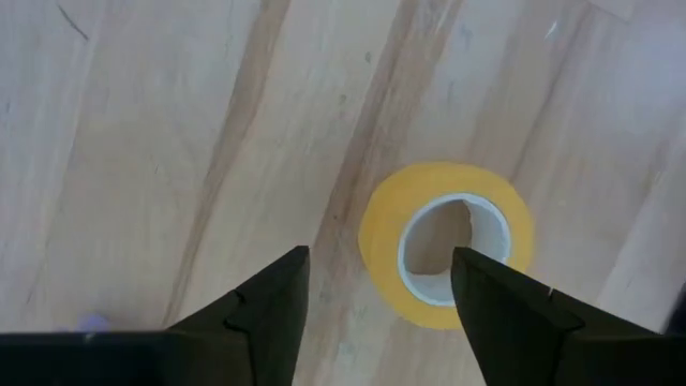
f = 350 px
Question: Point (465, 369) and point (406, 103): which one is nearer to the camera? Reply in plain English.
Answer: Point (406, 103) is in front.

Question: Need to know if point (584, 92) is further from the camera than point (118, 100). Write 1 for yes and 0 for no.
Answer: 1

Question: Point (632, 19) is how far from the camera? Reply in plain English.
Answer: The camera is 14.2 centimetres from point (632, 19).

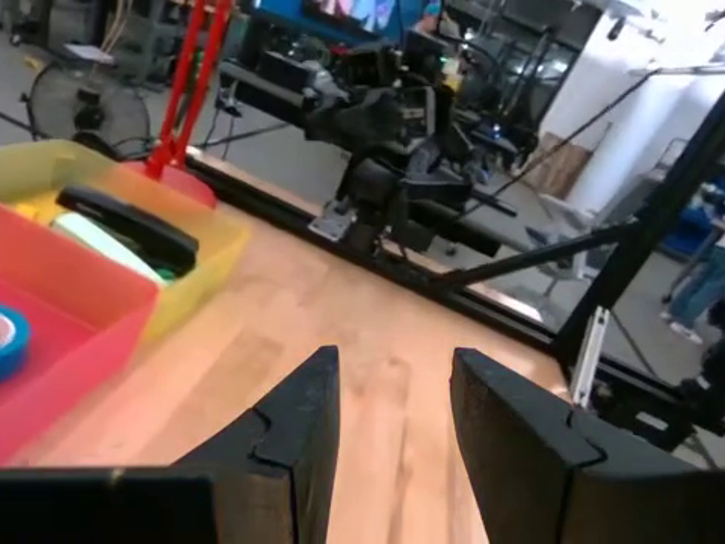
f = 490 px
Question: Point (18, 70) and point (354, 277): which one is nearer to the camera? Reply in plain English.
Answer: Point (354, 277) is in front.

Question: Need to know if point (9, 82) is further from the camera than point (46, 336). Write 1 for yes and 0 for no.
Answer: 1

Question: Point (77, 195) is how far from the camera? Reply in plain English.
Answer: The camera is 48.4 centimetres from point (77, 195).

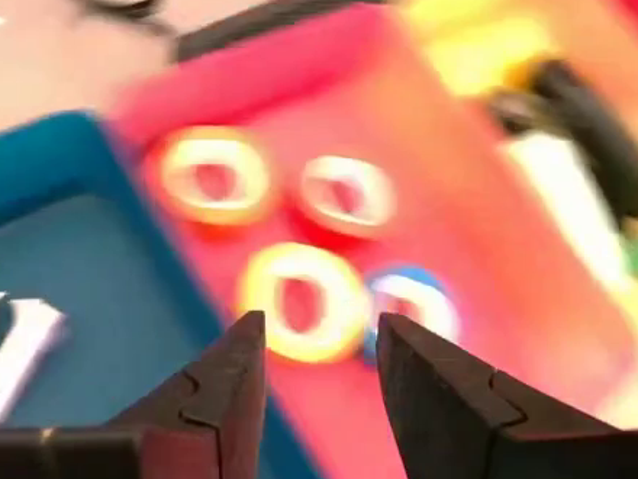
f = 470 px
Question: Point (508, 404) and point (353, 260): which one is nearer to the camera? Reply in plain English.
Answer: Point (508, 404) is in front.

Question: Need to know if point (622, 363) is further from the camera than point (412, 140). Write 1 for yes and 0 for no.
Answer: 0

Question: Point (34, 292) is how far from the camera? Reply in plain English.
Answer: The camera is 21.8 centimetres from point (34, 292).

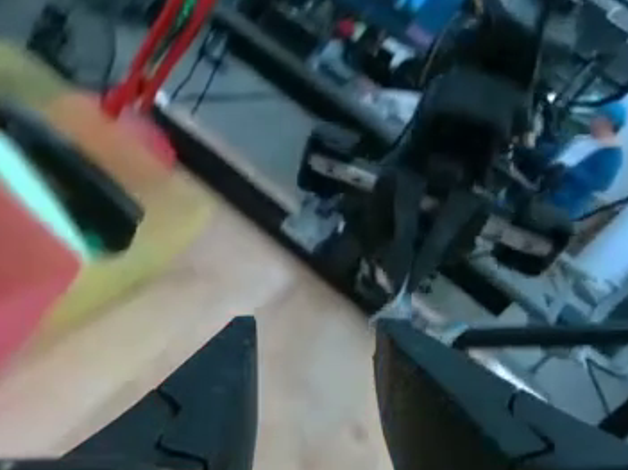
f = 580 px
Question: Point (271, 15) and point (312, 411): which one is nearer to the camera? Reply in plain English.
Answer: Point (312, 411) is in front.

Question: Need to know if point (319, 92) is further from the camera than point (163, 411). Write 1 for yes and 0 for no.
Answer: 1

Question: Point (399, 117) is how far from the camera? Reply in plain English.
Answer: The camera is 109.3 centimetres from point (399, 117).

